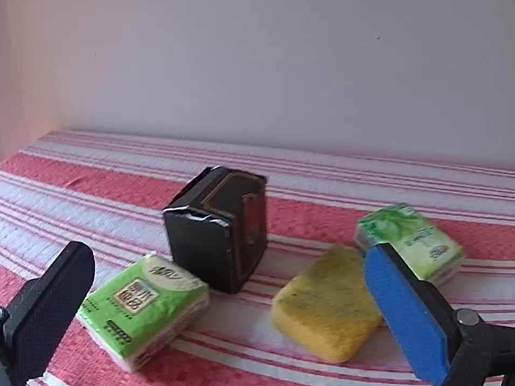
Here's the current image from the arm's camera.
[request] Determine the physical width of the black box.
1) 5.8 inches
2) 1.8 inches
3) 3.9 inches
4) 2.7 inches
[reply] 4
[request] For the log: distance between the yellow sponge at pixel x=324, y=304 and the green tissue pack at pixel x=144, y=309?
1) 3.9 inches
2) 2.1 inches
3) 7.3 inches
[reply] 1
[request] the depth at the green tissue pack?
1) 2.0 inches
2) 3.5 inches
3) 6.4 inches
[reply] 3
